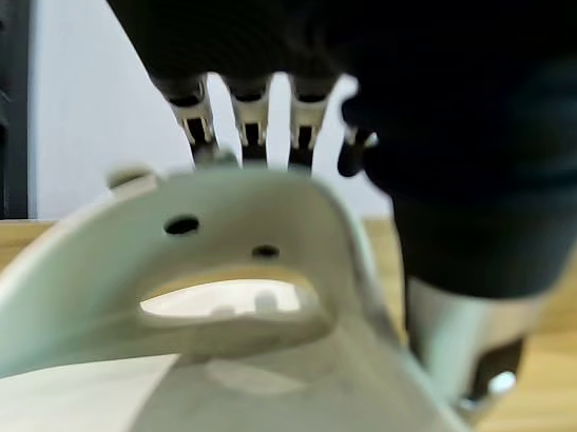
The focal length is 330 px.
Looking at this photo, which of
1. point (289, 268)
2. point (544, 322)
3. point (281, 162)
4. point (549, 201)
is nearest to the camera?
point (549, 201)

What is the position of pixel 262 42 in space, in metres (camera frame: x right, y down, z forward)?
(-0.005, -0.033, 0.065)

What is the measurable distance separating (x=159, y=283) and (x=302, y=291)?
0.225 ft

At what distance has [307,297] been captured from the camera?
0.131 m

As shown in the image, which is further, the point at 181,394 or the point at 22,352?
the point at 22,352

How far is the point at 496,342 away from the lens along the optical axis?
0.066m

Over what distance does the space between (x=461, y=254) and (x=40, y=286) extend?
15.4 centimetres

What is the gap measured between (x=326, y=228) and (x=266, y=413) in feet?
0.200

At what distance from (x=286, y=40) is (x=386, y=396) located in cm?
8.1

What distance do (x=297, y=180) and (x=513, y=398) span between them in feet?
0.487

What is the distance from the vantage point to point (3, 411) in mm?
120

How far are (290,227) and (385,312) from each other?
0.044 meters

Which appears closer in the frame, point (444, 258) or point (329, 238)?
point (444, 258)

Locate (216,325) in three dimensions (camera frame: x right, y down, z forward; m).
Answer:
(-0.030, 0.045, 0.133)

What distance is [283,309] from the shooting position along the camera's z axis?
12.9cm

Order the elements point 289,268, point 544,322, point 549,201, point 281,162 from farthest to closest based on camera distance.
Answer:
point 281,162 > point 544,322 > point 289,268 > point 549,201

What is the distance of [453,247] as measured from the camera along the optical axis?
0.200ft

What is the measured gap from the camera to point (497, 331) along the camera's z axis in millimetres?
65

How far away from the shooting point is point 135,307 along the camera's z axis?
16.2 centimetres

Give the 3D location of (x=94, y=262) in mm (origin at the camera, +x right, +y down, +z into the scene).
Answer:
(-76, 19, 131)

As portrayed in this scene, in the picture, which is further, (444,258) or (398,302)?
(398,302)

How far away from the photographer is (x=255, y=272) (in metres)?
0.141

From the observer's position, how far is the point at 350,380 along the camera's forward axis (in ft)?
0.275
